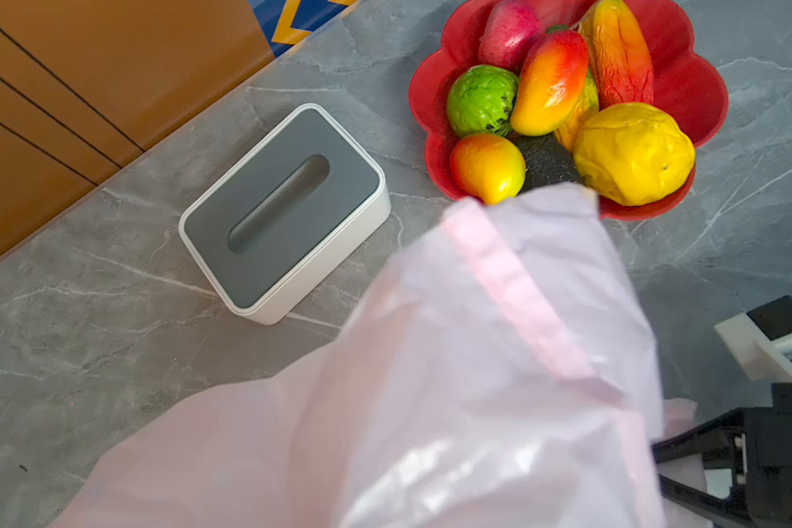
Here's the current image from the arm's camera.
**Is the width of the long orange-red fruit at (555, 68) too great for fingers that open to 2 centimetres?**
Yep

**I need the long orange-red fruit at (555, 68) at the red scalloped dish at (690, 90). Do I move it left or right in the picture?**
Right

